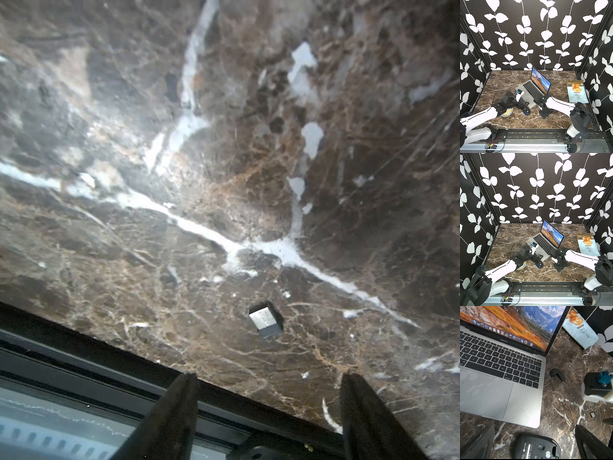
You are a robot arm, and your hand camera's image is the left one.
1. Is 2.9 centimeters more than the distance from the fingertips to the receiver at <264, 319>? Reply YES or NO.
NO
